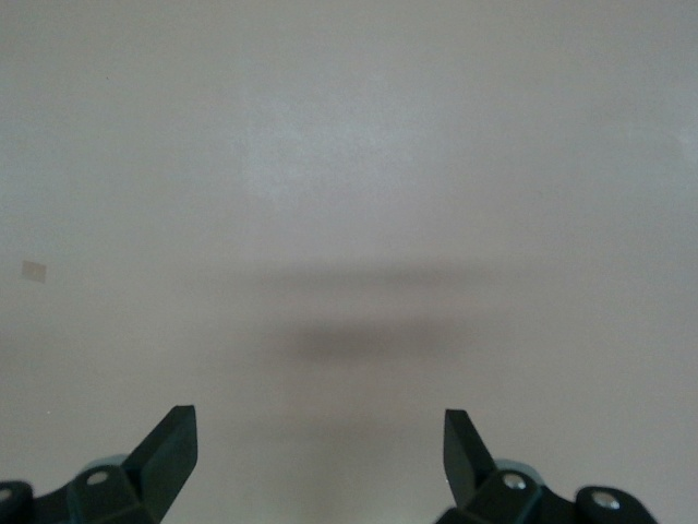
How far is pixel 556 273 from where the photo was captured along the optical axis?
1.817 ft

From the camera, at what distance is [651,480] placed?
599 mm

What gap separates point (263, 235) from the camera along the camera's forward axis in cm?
53.9

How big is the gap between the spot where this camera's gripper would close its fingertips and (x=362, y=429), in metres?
0.451

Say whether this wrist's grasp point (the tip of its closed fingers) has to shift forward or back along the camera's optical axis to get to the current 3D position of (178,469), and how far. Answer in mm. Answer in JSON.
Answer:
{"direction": "back", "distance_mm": 29}

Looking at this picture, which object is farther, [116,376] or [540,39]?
[116,376]

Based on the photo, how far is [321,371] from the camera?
567 mm

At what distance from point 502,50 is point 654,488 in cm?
64.1

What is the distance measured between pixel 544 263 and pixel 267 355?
385 millimetres

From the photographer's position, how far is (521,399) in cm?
57.8

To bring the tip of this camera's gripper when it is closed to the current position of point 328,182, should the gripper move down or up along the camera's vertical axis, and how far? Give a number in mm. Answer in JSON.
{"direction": "up", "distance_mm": 161}

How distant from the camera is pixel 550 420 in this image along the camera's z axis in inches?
22.97

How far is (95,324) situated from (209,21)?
41.1 centimetres

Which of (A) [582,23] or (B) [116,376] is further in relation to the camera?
(B) [116,376]

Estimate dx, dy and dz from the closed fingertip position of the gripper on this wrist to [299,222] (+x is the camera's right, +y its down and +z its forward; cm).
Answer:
(-5.6, -11.3, 37.4)

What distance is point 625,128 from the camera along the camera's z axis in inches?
20.81

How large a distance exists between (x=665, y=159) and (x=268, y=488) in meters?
0.689

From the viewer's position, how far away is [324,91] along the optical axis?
516mm

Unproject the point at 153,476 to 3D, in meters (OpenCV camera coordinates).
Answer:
(-0.055, 0.059, 0.117)

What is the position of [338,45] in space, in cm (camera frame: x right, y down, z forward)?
(-1.6, -26.4, 50.8)

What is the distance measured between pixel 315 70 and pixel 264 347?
35.8cm

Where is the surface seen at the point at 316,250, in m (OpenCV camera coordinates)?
(-0.045, -0.017, 0.543)

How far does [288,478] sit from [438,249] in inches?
15.00

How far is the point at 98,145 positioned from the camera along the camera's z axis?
520 mm

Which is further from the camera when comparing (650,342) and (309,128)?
(650,342)
